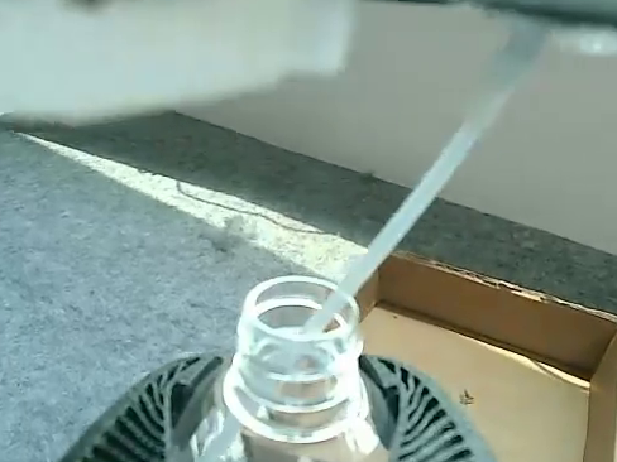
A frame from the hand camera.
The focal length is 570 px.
Which one is farther, camera-wise: pixel (373, 375) or pixel (139, 323)?
=> pixel (139, 323)
how about pixel (39, 306), is it farther than 200 millimetres from the camera
Answer yes or no.
=> yes
Between pixel (589, 371) and pixel (286, 450), what's the distance?
=> 284 millimetres
How far apart, point to point, are pixel (139, 323) and pixel (39, 306)?
=> 67 millimetres
Identify whichever of pixel (286, 450) and pixel (548, 162) lies farther from the camera.
=> pixel (548, 162)
Determine the distance from pixel (373, 375) to pixel (541, 78).
=> 386 millimetres
